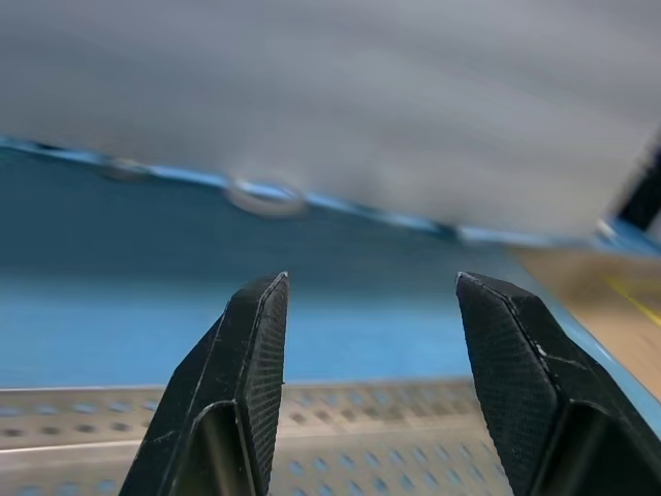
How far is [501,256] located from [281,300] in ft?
1.50

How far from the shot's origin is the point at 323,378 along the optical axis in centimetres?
26.1

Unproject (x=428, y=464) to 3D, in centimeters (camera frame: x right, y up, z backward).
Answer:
(6.0, -12.2, -22.9)

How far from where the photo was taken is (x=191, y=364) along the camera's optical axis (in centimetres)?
6.9

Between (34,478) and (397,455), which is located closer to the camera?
(34,478)

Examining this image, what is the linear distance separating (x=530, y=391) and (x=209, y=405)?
0.05 m

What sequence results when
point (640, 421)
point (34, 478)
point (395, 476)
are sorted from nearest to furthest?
point (640, 421)
point (34, 478)
point (395, 476)

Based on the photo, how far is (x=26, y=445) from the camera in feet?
0.62

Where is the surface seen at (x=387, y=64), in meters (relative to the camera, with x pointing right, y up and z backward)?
(0.068, 0.194, -0.421)

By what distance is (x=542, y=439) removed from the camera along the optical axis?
0.06 metres

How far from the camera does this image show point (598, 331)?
389 mm

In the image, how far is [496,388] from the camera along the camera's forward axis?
79 millimetres

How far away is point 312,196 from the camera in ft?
1.64

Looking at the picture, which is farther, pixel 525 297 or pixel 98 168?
pixel 98 168

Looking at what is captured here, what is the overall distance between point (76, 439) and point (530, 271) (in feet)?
1.51

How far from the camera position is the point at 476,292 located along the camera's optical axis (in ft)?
0.30

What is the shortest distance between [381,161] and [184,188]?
23.0 cm

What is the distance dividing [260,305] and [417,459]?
0.650ft

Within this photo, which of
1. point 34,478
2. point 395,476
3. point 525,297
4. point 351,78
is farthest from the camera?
point 351,78

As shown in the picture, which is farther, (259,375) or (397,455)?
(397,455)

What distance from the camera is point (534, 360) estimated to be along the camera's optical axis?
66 millimetres

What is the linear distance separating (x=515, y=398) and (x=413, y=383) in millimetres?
184

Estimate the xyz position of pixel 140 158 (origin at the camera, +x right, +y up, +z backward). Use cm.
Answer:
(-20.8, 10.4, -46.1)
